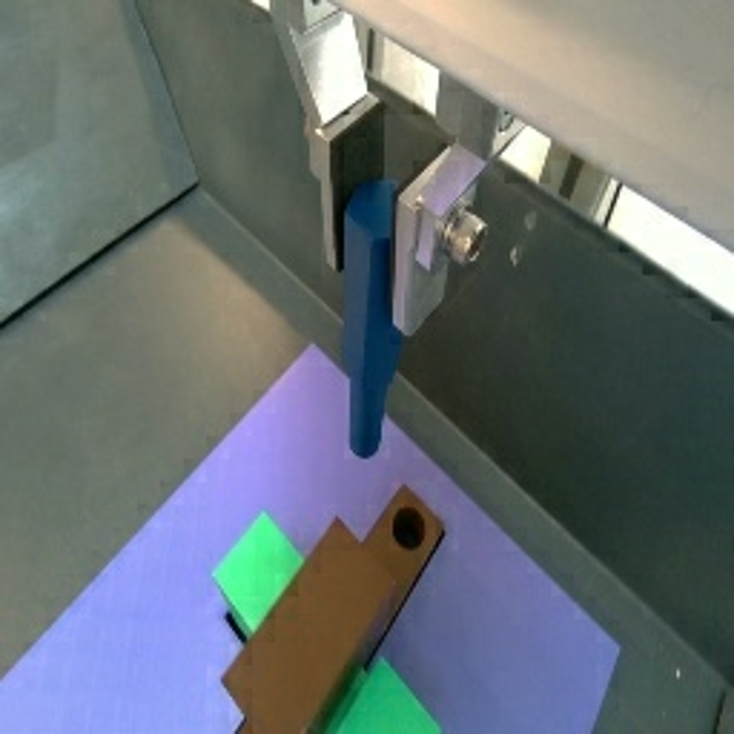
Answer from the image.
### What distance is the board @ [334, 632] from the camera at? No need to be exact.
16 centimeters.

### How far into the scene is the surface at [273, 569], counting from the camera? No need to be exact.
19 centimeters.

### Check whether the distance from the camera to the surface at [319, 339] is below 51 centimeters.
Yes.

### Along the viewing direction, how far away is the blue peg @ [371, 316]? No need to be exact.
15 centimeters.

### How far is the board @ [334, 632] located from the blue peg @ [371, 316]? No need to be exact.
9 centimeters.

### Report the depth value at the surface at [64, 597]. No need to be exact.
28 centimeters.

